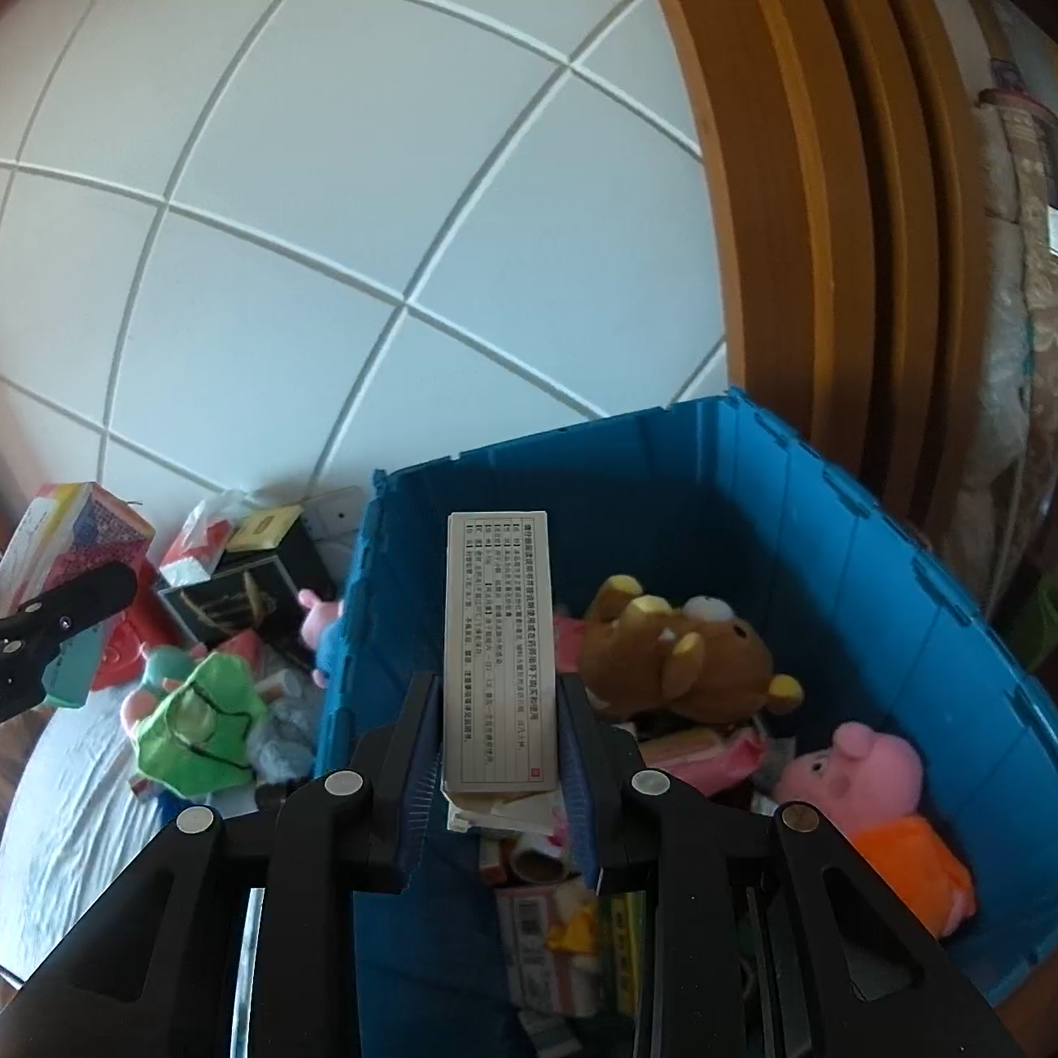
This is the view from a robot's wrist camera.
<question>A person stands opposite the camera, facing it. Is 'reach left from the brown bear plush at <678, 650>' the right advice for getting the pack?</question>
<answer>no</answer>
<question>Would shoving the blue crate at <873, 570> leftward bring it closer to the middle of the picture?</question>
<answer>yes</answer>
<question>If the camera's view of one object were obstructed by the other after lining them up, which would be getting obstructed, the pack or the brown bear plush at <678, 650>?</question>
<answer>the brown bear plush</answer>
<question>Suppose each object is pasted where the other one was. Is the pack now to the left or right of the brown bear plush at <678, 650>?</question>
<answer>right</answer>
